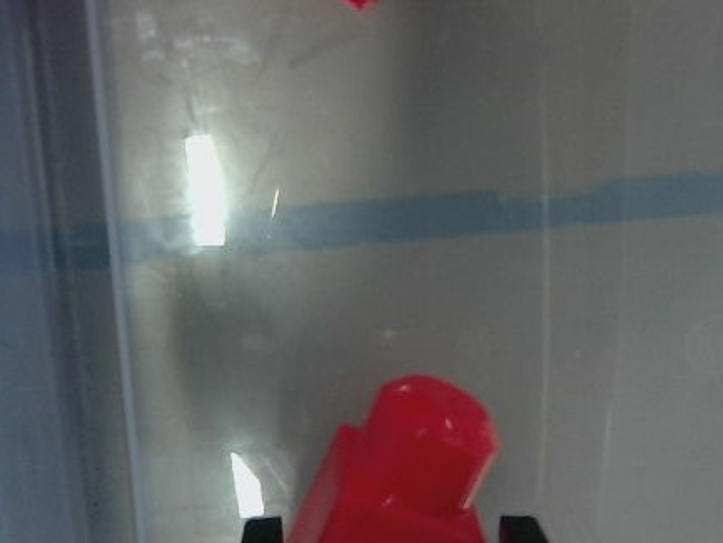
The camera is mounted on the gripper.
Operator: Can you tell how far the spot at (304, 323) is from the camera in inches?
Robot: From where the picture was taken, the spot at (304, 323) is about 7 inches away.
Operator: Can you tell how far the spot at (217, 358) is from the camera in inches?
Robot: From where the picture was taken, the spot at (217, 358) is about 7 inches away.
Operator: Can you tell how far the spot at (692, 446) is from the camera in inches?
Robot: From where the picture was taken, the spot at (692, 446) is about 8 inches away.
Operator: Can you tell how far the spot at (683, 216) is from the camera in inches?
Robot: From where the picture was taken, the spot at (683, 216) is about 7 inches away.
